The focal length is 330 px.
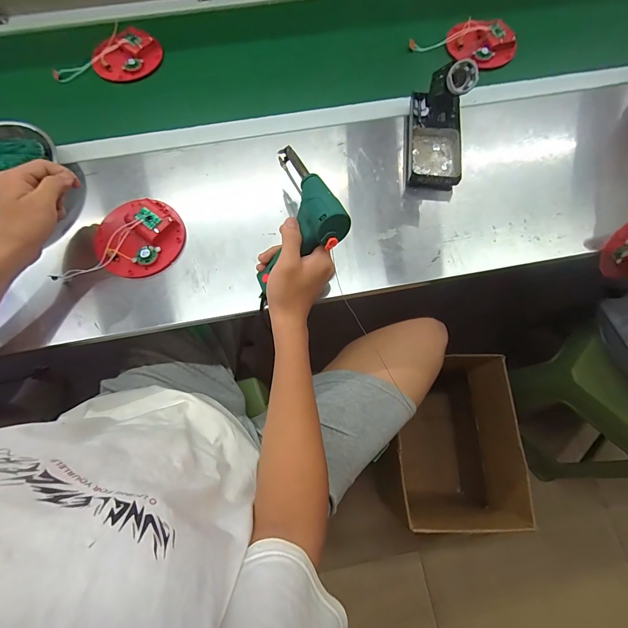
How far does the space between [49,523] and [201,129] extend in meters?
0.560

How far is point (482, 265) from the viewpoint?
47.3 centimetres

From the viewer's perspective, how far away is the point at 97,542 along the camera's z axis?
0.206m

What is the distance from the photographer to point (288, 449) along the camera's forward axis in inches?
14.57

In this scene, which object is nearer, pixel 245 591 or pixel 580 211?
pixel 245 591

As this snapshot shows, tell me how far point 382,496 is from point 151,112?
3.902ft

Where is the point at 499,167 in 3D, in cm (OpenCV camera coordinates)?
(30.0, -23.6, 53.5)

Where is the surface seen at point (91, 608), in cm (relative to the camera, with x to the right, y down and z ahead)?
(-11.6, 15.3, 17.2)

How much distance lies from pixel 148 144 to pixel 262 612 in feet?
2.046

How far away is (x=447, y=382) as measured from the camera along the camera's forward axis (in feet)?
3.836

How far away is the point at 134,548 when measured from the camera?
213 millimetres

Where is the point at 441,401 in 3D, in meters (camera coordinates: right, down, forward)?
(0.440, 0.301, 1.139)

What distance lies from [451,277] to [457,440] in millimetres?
731

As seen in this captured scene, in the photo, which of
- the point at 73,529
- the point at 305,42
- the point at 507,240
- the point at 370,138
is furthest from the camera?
the point at 305,42

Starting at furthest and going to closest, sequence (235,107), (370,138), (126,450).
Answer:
(235,107) > (370,138) > (126,450)

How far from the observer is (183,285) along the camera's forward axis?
0.457 meters

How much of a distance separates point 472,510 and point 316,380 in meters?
0.586

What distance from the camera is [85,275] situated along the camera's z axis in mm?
451

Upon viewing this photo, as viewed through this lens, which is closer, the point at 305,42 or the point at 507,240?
the point at 507,240

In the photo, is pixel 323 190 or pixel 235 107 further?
pixel 235 107

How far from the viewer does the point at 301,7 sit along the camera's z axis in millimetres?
681

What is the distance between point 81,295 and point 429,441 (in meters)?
1.010

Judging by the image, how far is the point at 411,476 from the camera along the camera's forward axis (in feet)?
3.439
